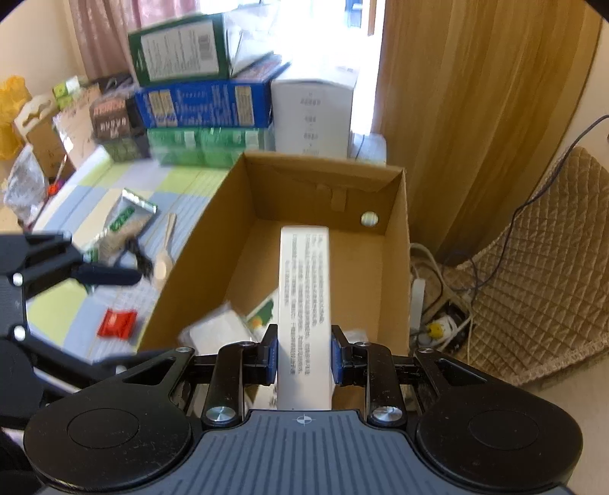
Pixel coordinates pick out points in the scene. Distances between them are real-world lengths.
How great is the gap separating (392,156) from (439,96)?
177 millimetres

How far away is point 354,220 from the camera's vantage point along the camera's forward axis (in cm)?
38.1

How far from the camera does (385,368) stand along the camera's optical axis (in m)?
0.077

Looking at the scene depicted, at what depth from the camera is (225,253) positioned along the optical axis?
34.2 centimetres

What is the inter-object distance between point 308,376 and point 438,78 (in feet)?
1.814

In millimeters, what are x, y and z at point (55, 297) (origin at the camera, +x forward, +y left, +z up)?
(375, 401, -55)

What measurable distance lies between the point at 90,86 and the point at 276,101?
1.234 m

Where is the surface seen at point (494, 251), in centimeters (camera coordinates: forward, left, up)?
(58.5, -53.1, 3.7)

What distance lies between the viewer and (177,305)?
25.5cm

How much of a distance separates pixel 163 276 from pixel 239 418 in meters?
0.361

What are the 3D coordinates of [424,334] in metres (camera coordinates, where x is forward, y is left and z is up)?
(0.579, -0.315, -0.153)

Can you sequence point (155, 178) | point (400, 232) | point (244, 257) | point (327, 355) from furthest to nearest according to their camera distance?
point (155, 178) → point (244, 257) → point (400, 232) → point (327, 355)

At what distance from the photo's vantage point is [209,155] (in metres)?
0.482

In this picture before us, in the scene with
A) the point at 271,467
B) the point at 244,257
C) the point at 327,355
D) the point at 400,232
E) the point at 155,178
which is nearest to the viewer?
the point at 271,467

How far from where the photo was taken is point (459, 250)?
2.325ft

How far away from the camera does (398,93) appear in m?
0.444

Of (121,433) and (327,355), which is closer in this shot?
(121,433)

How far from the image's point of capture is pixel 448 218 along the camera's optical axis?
63.9cm

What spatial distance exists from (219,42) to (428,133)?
0.431 meters

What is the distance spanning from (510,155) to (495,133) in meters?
0.070

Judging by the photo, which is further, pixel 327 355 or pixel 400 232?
pixel 400 232

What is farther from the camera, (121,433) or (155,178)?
(155,178)

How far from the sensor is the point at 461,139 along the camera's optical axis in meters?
0.469
